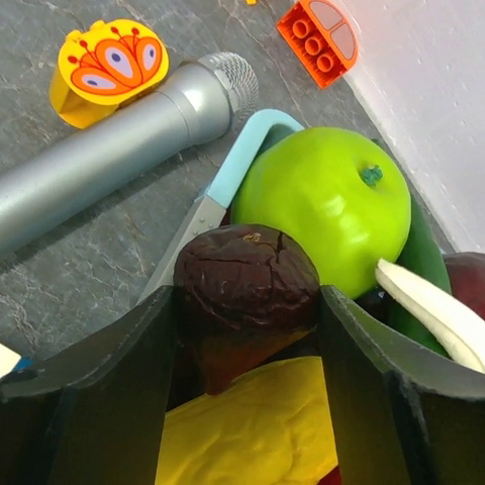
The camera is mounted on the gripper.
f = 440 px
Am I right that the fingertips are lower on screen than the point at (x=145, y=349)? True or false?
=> False.
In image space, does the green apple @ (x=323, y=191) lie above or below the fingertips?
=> Above.
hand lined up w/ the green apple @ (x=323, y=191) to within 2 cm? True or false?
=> False.
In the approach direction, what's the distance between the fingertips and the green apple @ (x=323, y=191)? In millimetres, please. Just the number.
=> 40
